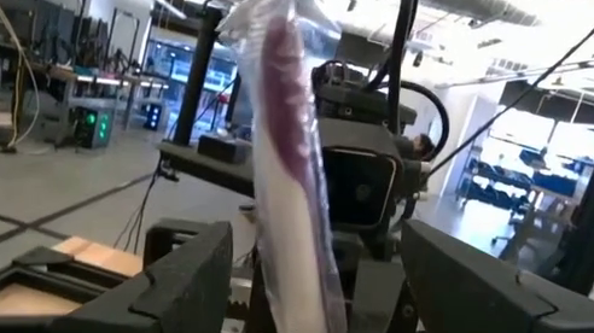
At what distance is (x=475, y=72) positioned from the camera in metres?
4.919

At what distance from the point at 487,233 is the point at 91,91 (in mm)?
4907

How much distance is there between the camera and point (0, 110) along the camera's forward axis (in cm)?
396.6

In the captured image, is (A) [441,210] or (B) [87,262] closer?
(B) [87,262]

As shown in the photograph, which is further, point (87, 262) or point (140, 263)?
point (140, 263)

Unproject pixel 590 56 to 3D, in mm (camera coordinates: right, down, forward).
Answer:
(3173, -1195, 4339)

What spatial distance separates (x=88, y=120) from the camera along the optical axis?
4.390m

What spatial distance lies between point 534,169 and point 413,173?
521.4cm

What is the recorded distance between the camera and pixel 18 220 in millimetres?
2419

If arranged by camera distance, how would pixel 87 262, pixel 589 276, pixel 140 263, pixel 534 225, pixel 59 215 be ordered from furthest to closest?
1. pixel 534 225
2. pixel 59 215
3. pixel 140 263
4. pixel 87 262
5. pixel 589 276

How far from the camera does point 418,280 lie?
9.7 centimetres

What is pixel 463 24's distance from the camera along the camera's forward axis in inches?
187.65

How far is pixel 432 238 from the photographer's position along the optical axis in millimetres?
93

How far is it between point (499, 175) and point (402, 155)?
5105mm

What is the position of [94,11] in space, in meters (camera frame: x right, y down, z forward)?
(-2.652, -2.032, 4.958)

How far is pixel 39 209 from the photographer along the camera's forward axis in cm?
265.4

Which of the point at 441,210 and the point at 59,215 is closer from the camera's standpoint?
the point at 59,215

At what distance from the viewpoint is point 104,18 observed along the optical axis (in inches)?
197.23

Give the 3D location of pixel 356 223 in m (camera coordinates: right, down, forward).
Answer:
(0.030, 0.029, 0.198)

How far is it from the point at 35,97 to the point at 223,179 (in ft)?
13.819

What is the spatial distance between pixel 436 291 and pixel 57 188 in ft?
11.877

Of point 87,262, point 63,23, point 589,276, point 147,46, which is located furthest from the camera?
point 147,46

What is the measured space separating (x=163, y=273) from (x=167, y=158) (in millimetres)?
1056
